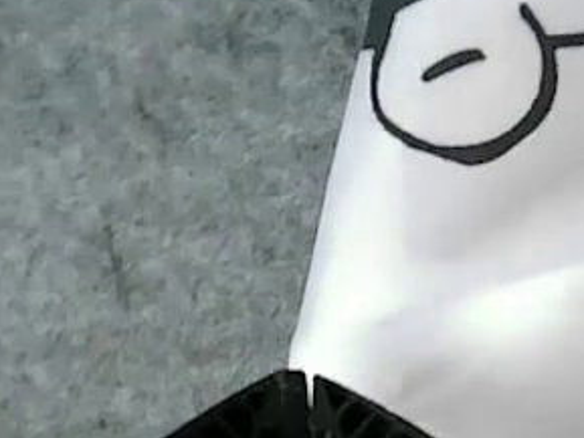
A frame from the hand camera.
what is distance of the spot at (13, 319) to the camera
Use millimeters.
183 mm.
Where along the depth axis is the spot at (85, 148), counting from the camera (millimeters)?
167 mm.
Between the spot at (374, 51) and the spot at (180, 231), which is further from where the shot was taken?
The spot at (180, 231).
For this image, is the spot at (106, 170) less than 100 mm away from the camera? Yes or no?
No.
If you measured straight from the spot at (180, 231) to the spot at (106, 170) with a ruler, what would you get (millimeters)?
18 mm.
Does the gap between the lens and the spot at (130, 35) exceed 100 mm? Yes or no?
Yes.
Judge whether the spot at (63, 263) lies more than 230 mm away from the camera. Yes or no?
No.
